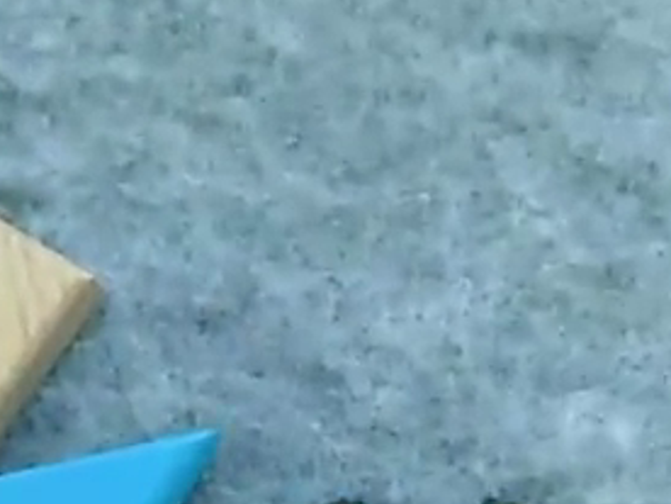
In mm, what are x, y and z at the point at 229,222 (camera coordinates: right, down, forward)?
(-15, -4, 158)

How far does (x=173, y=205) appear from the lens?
0.525 feet

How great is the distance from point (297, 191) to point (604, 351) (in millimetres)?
49

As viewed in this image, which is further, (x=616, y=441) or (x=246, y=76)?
(x=246, y=76)

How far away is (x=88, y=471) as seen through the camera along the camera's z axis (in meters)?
0.140

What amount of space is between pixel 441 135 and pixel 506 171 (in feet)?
0.036

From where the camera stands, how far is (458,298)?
0.152 metres

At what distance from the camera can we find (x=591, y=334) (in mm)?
148

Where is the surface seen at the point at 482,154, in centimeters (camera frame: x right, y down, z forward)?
(2.1, -1.4, 15.8)

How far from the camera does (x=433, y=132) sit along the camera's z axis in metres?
0.160

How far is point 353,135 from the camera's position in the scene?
6.32 inches

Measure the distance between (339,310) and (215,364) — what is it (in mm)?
18

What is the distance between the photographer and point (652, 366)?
0.146 meters

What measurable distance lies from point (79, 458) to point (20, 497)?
1.1 centimetres

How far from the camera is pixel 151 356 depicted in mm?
153

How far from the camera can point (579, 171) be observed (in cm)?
15.6

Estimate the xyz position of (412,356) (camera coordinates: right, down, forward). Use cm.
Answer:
(1.0, 1.4, 15.0)

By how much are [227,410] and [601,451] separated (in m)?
0.051

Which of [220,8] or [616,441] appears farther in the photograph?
[220,8]

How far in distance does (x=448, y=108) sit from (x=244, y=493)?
0.062 m
